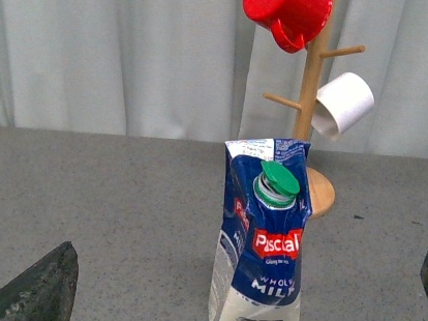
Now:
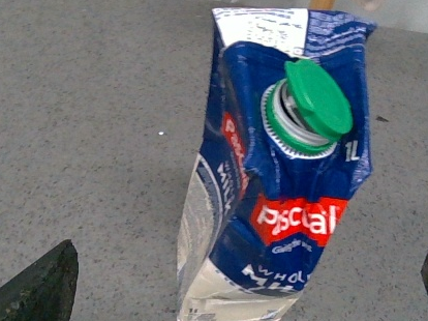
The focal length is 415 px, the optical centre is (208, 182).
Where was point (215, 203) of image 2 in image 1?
[233, 258]
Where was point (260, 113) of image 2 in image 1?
[252, 189]
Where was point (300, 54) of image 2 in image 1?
[271, 160]
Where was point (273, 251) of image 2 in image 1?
[266, 262]
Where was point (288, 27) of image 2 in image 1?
[264, 147]
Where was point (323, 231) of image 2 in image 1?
[292, 249]
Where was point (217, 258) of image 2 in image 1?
[236, 282]
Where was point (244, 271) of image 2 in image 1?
[252, 285]
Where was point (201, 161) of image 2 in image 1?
[222, 234]
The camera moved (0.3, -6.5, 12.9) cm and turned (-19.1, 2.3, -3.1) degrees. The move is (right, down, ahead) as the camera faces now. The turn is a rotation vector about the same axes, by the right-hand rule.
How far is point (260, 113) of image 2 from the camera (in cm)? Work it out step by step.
Same point in image 1: (252, 189)
Lens distortion: small
Without the rotation = (252, 189) rotated by (19.1, -2.3, 3.1) degrees = (240, 48)
Shift in y = 48 − 113 = -65 px
Pixels from centre = 48 − 182 = -134 px
Depth = (focal length × move down − pixels from centre × move ahead) ÷ shift = (415 × (-6.5) − (-134) × 12.9) ÷ (-65) = (-2697.5 − (-1728.6)) ÷ (-65) = -968.9 ÷ (-65) = 14.9 cm
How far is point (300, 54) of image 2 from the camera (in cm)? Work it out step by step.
Same point in image 1: (271, 160)
Lens distortion: small
Without the rotation = (271, 160) rotated by (19.1, -2.3, 3.1) degrees = (263, 17)
Shift in x = 263 − 300 = -37 px
Pixels from centre = 263 − 208 = 55 px
Depth = (focal length × move right − pixels from centre × move ahead) ÷ shift = (415 × 0.3 − 55 × 12.9) ÷ (-37) = (124.5 − 709.5) ÷ (-37) = -585 ÷ (-37) = 15.8 cm
